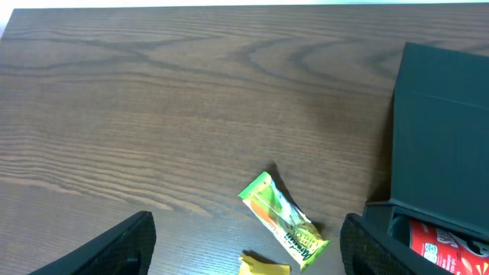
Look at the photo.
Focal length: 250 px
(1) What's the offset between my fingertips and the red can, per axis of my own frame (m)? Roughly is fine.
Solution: right 0.19 meters, down 0.12 meters, forward 0.08 meters
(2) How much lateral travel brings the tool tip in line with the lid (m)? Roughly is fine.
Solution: right 0.23 meters
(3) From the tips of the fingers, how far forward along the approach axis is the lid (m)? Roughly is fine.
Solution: approximately 0.18 meters
